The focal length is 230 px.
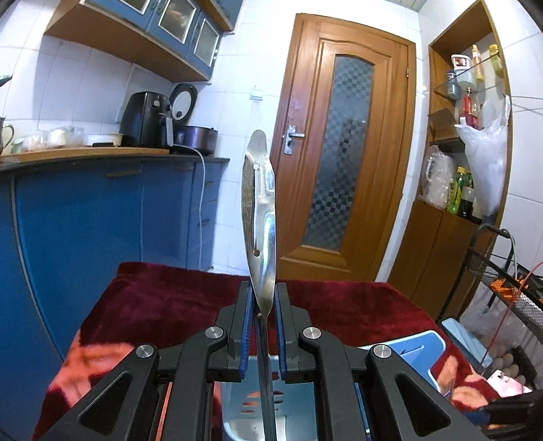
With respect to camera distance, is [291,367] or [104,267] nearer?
[291,367]

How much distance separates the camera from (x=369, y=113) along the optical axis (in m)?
1.206

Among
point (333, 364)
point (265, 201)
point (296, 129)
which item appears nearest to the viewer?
point (333, 364)

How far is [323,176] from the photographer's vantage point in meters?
1.337

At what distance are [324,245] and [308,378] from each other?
1417 mm

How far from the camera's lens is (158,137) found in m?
0.913

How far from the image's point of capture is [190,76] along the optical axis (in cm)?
118.1

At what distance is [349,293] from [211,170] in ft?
3.445

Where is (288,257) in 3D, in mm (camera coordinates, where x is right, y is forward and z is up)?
(110, 1474, -240)

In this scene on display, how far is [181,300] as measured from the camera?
1.013 feet

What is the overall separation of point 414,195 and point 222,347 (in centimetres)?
144.4

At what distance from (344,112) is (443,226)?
2.851 feet

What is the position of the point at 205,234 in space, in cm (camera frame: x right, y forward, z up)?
(-40.5, 136.4, -8.7)

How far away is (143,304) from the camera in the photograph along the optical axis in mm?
274

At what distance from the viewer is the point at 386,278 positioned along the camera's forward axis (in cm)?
140.1

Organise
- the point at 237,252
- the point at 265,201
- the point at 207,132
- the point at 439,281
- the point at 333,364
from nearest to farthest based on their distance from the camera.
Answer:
the point at 333,364
the point at 265,201
the point at 439,281
the point at 207,132
the point at 237,252

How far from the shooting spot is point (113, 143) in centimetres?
70.0

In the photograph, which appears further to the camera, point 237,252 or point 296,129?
point 237,252

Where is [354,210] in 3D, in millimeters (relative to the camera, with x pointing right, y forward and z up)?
(518, 1356, 65)

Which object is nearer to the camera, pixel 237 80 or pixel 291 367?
pixel 291 367

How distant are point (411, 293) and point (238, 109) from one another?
1.467m

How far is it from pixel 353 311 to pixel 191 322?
0.892ft

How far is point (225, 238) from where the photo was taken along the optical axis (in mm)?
1538
